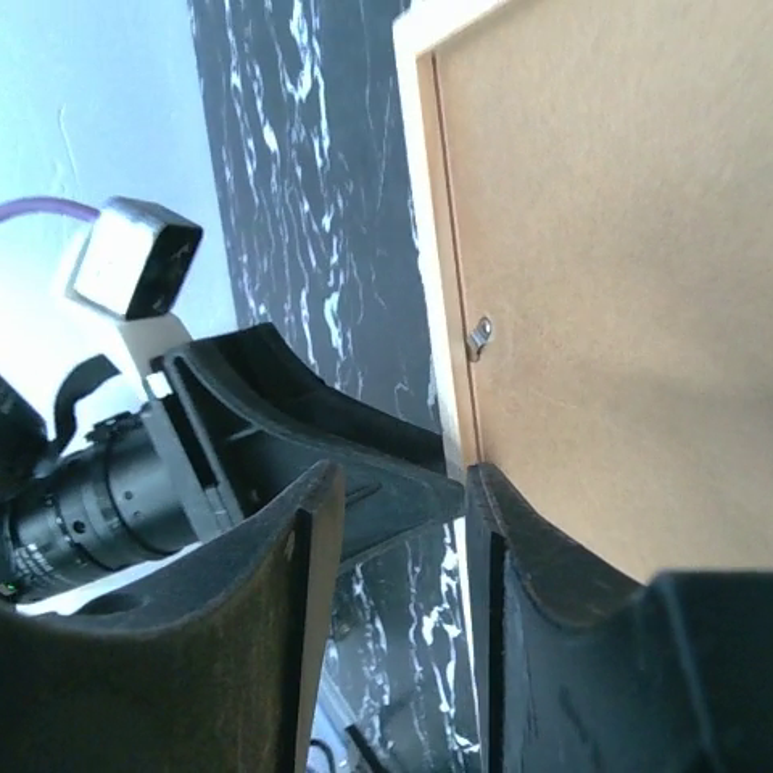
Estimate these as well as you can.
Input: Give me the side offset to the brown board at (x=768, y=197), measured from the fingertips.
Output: right by 8.2 cm
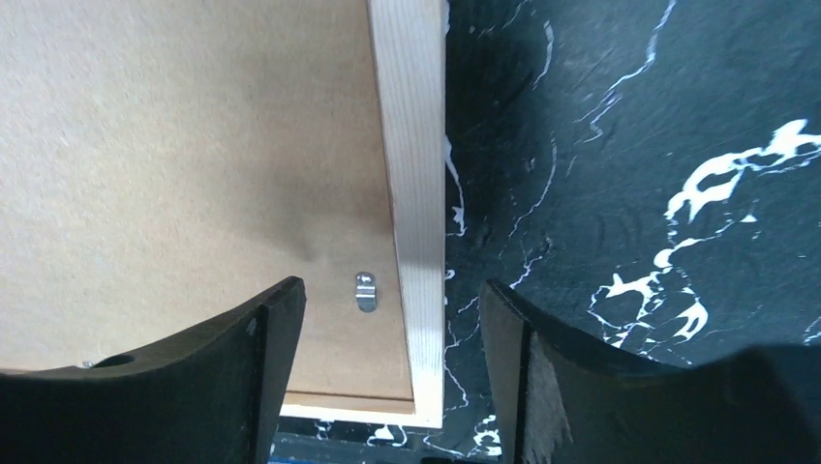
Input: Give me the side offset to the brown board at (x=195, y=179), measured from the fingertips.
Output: left by 6.8 cm
